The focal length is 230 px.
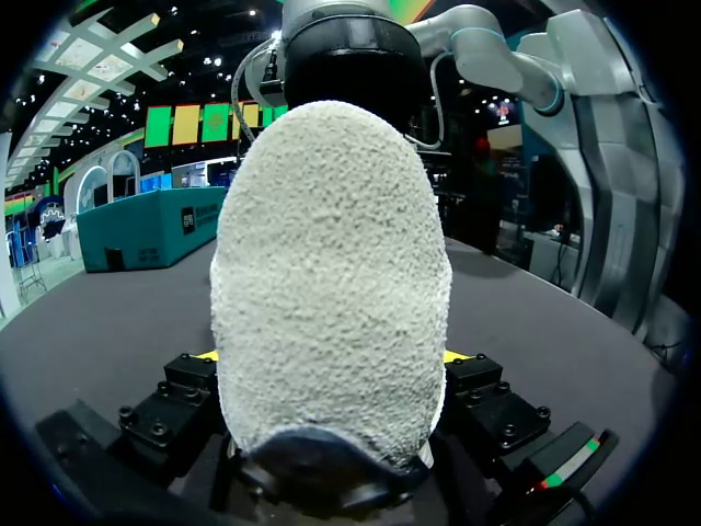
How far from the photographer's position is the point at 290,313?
0.164ft

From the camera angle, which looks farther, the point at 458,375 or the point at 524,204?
the point at 524,204

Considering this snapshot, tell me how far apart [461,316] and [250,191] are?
215mm

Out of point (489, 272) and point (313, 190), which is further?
point (489, 272)

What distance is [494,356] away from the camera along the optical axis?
13.8cm

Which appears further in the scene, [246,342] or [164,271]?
[164,271]

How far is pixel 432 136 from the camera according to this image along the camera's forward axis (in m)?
2.333

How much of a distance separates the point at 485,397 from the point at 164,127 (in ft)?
19.647

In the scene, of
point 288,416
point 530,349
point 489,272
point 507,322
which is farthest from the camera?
point 489,272

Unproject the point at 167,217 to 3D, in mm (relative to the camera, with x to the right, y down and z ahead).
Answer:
(-311, -78, 323)

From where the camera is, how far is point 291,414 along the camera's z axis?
0.046 meters

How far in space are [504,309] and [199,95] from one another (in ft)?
19.319

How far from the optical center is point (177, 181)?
12.428 feet

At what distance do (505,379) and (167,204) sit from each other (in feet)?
1.655

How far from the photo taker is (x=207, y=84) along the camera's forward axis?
3.349 m

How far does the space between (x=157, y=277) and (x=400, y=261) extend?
397 mm

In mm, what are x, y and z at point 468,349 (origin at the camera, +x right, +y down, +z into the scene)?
(99, 69, 153)

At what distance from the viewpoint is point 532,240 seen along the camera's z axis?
0.924 m

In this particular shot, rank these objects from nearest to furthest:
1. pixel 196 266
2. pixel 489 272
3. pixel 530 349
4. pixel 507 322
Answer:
pixel 530 349, pixel 507 322, pixel 489 272, pixel 196 266

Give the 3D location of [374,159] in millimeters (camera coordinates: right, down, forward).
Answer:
(8, -26, 54)

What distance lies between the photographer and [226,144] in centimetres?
393.6

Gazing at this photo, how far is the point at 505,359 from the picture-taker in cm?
13.2

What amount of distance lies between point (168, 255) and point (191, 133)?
520.3 centimetres
